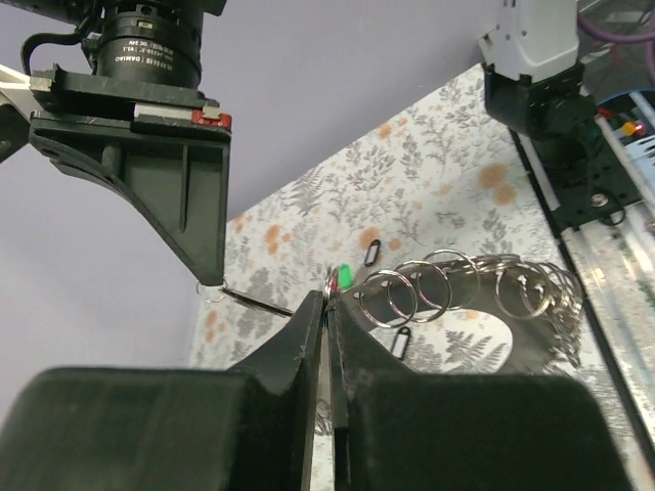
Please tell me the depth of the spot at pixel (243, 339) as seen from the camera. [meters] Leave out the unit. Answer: 0.729
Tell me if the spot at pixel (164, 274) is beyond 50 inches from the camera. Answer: no
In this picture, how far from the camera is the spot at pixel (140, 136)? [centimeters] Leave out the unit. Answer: 21.1
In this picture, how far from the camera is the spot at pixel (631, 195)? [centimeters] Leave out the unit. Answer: 39.9
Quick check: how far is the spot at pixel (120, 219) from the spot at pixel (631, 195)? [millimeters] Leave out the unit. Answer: 879
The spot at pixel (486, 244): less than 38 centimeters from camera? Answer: no
